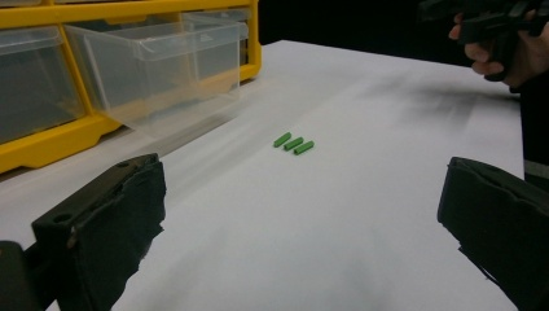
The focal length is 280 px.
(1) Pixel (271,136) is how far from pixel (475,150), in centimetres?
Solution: Approximately 20.5 cm
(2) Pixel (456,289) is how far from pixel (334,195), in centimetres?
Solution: Approximately 9.5 cm
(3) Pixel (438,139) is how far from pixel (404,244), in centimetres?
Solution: Approximately 16.3 cm
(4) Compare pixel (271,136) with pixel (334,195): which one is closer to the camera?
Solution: Pixel (334,195)
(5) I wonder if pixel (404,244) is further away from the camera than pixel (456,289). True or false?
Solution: True
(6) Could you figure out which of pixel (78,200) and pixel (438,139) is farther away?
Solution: Pixel (438,139)
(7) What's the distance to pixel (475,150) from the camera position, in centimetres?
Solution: Approximately 27.7 cm
